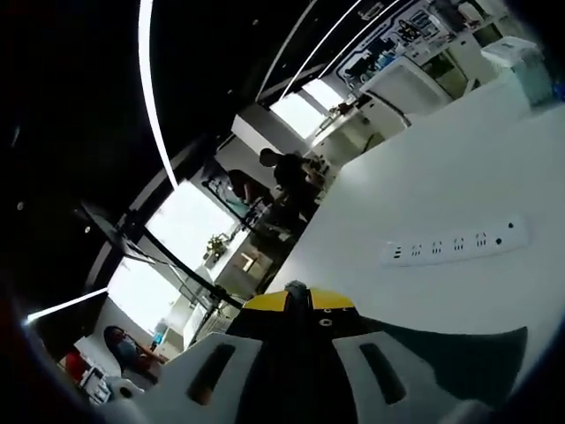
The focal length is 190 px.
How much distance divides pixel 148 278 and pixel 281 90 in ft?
19.982

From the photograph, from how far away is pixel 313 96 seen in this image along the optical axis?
5.292 meters

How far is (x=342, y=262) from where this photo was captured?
0.439 meters

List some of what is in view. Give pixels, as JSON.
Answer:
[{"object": "dark towel", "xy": [459, 358]}, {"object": "white power strip", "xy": [459, 240]}, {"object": "table", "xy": [459, 159]}]

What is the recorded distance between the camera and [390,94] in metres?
0.768

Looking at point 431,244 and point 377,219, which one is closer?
point 431,244

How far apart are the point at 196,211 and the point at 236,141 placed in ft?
6.738

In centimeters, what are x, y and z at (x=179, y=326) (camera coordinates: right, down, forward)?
(-249.1, 263.9, 289.4)

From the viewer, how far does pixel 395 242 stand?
338mm

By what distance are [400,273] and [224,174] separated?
63.78 inches

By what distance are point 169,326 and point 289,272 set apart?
4140 mm

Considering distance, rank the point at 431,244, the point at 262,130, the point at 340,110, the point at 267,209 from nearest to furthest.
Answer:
the point at 431,244, the point at 267,209, the point at 340,110, the point at 262,130

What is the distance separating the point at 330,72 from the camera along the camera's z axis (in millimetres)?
5334

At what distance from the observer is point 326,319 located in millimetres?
74

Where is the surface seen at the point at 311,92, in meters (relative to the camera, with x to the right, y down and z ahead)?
(0.593, -3.743, 5.314)

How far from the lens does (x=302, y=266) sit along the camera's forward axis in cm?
58.4

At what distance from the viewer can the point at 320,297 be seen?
0.095 meters

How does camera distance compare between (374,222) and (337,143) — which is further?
(337,143)
